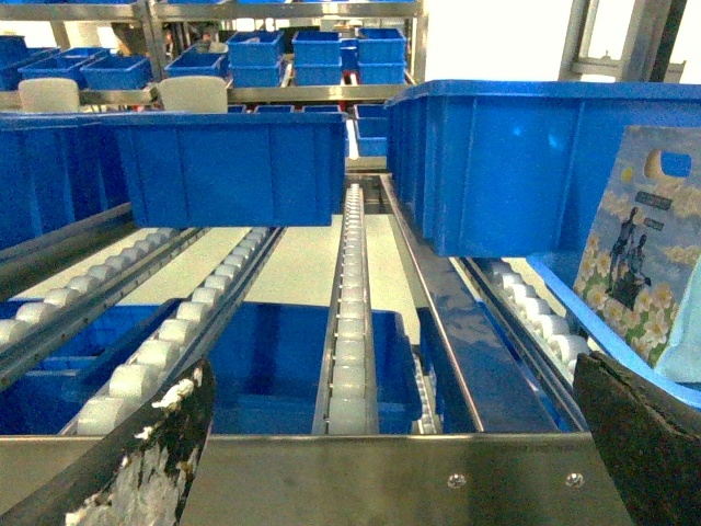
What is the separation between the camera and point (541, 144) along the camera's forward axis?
412mm

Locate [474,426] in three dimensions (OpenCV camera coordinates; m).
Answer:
(0.059, 0.080, 0.227)

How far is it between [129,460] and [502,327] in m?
0.411

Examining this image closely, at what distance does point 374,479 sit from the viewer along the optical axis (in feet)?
0.653

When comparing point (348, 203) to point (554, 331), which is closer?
point (554, 331)

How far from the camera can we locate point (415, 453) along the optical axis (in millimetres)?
201

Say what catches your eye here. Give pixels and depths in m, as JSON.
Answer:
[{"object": "flowered bag", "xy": [641, 258], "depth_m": 0.293}, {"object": "roller lanes", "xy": [351, 330], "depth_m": 0.368}]

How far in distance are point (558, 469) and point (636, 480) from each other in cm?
13.5

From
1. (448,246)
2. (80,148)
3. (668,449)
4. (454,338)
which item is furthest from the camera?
(80,148)

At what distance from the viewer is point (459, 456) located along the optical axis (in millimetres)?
201

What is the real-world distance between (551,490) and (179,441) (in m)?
0.183

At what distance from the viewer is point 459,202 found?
433mm

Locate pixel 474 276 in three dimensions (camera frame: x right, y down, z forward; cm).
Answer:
(13.4, 0.5, 51.8)

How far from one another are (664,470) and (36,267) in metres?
0.642

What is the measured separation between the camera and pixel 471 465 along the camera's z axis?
0.200 meters

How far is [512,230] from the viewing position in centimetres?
44.5

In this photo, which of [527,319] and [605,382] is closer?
[605,382]

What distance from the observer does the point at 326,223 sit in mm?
691
